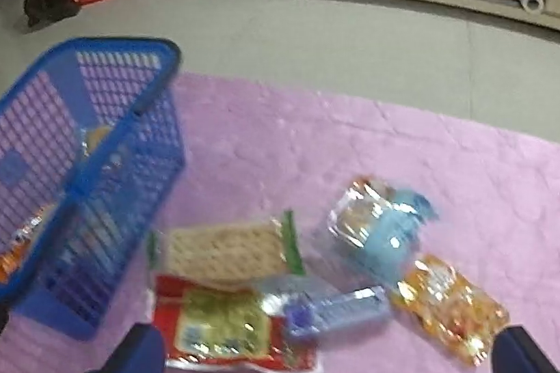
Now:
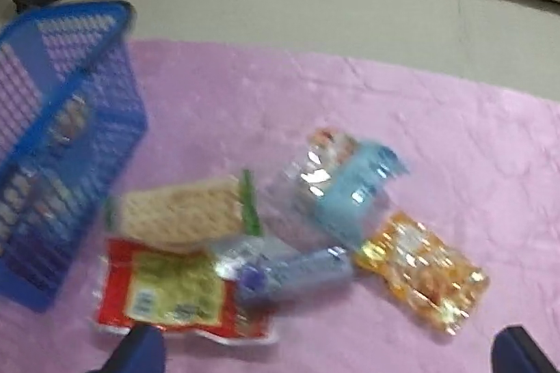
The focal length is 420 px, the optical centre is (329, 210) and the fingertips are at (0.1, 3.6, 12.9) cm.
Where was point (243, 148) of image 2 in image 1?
[281, 189]
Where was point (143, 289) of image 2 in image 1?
[191, 324]
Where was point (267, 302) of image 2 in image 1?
[313, 337]
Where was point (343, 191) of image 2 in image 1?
[382, 237]
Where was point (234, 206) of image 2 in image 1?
[278, 247]
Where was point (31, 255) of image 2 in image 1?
[79, 287]
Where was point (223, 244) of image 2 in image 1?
[269, 282]
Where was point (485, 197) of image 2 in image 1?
[505, 239]
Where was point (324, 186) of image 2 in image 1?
[365, 232]
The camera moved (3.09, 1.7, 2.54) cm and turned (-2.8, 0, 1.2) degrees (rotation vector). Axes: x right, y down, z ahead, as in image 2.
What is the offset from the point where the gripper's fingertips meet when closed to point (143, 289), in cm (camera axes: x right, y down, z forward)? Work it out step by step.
Match in image 1: (191, 324)
Lens distortion: too large to triangulate
Depth by eye ≈ 28.1 cm
Right of the camera ≈ -13.6 cm
Down from the camera ≈ 5.8 cm
Offset = (right, down, depth) − fingertips = (-13.6, 5.8, 28.1) − (0.1, 3.6, 12.9) = (-13.7, 2.2, 15.2) cm
Would closing now pinch that exact spot? no
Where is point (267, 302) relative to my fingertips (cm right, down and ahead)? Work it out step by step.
Match in image 1: (313, 337)
Lens distortion: small
Corrected for the turn = (313, 337) rotated by (2.8, 0, -1.2) degrees = (316, 315)
Disparity in x = 316 − 267 = 49 px
Pixels from centre = 316 − 329 = -13 px
Depth = (focal length × move right − pixels from centre × move ahead) ÷ disparity = (420 × 3.09 − (-13) × 2.54) ÷ 49 = (1297.8 − (-33.02)) ÷ 49 = 1330.82 ÷ 49 = 27.2 cm
Right of the camera ≈ -4.1 cm
Down from the camera ≈ 6.1 cm
Offset = (right, down, depth) − fingertips = (-4.1, 6.1, 27.2) − (0.1, 3.6, 12.9) = (-4.2, 2.5, 14.3) cm
Would closing now pinch that exact spot? no
